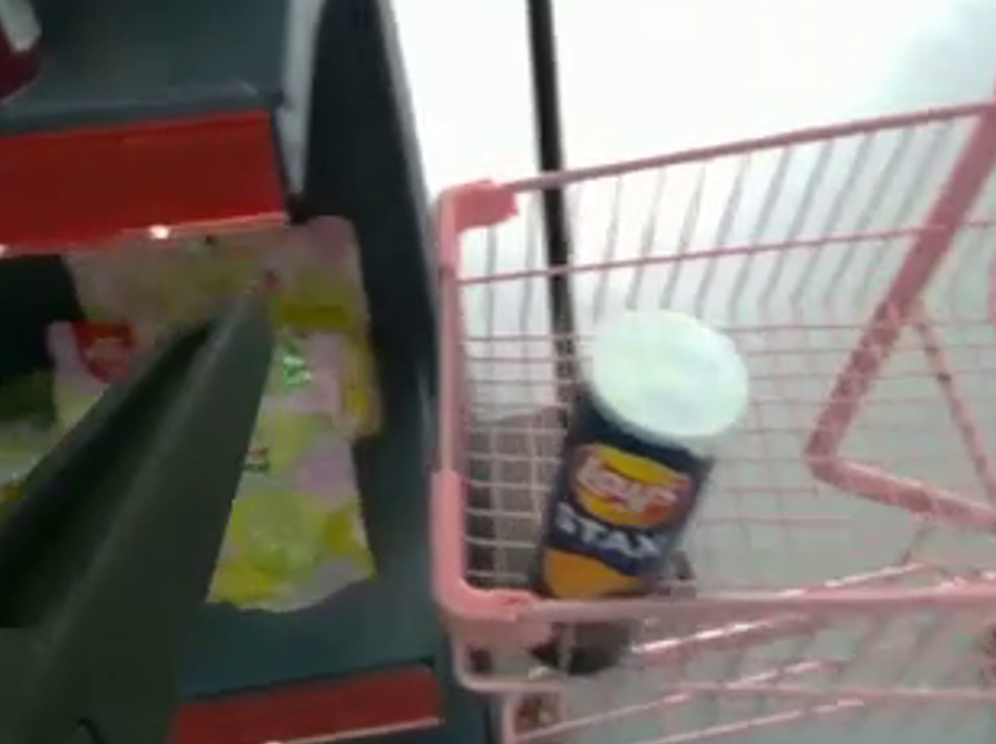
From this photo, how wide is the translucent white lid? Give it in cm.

6.4 centimetres.

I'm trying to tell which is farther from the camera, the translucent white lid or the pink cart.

The pink cart.

